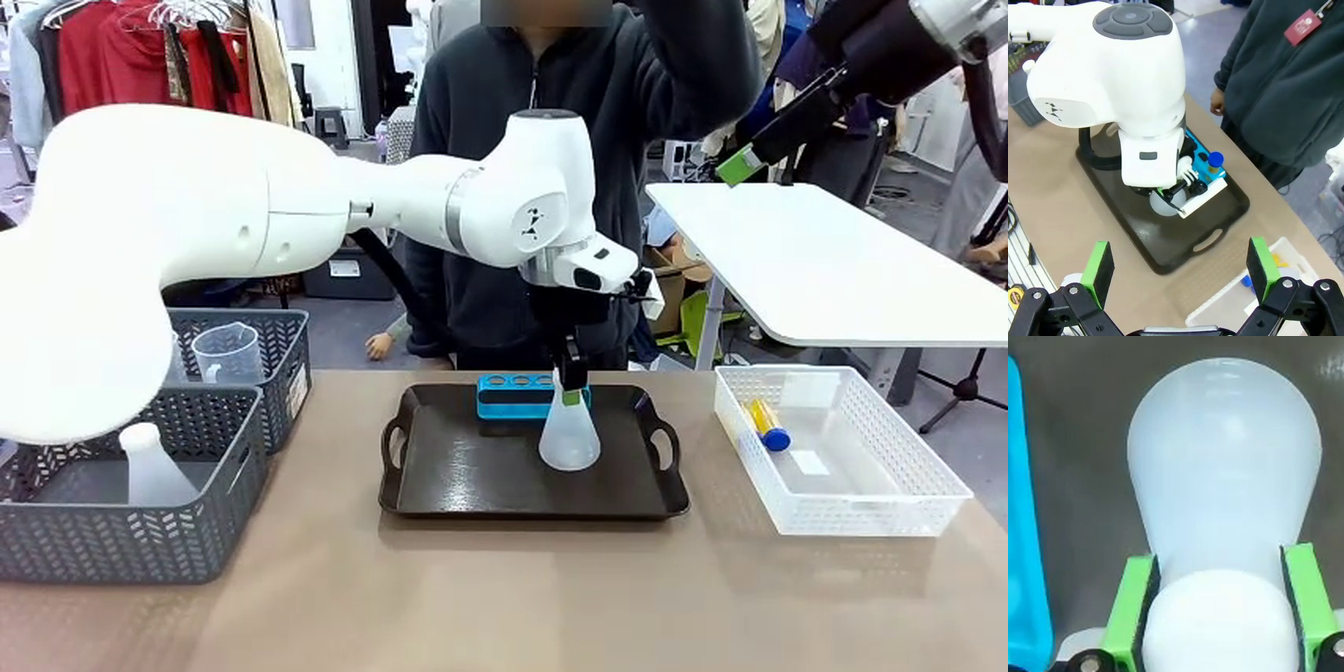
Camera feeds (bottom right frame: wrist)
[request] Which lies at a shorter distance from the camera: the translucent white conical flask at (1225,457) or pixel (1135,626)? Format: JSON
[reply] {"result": "pixel (1135,626)"}
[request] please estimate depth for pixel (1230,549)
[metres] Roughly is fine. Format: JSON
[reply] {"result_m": 0.14}
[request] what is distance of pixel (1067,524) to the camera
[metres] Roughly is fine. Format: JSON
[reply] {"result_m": 0.29}
